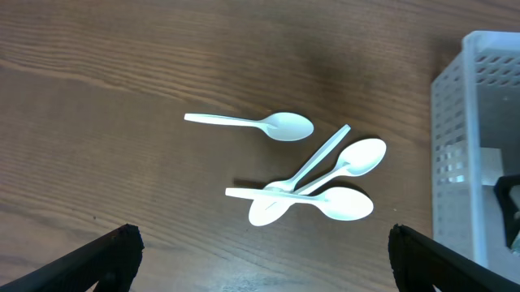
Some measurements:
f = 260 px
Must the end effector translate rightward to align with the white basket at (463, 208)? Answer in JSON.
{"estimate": true}
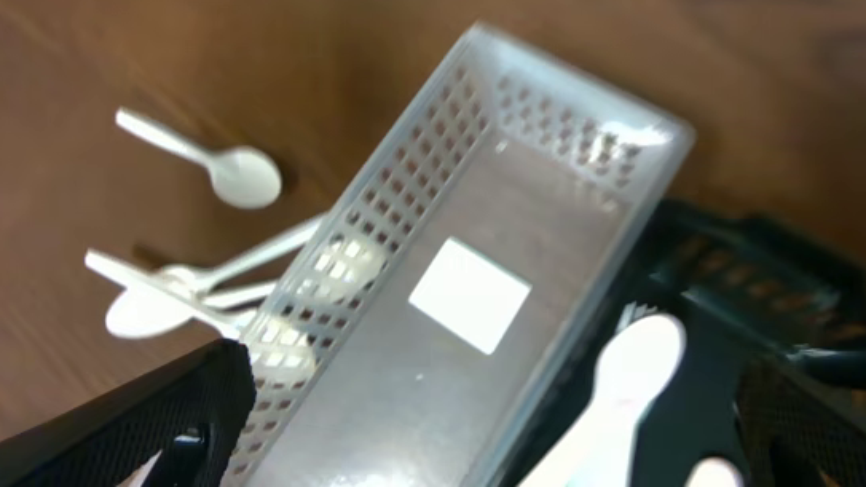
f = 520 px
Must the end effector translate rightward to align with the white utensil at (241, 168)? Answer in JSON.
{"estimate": false}
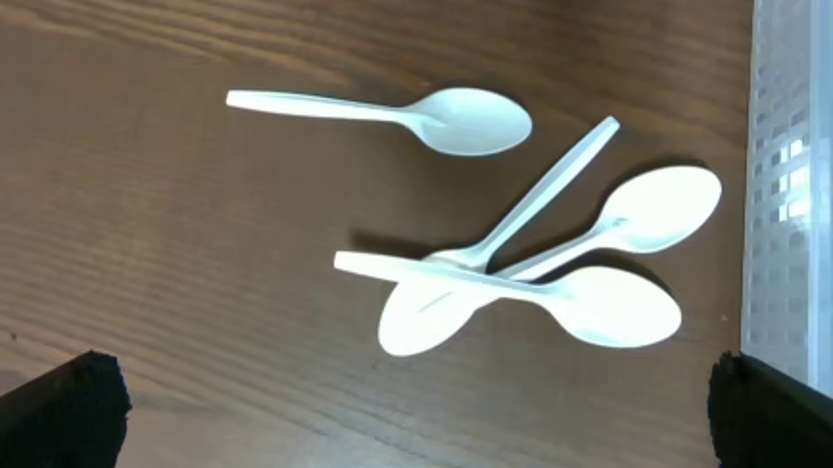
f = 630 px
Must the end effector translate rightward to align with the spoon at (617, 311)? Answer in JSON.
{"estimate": true}
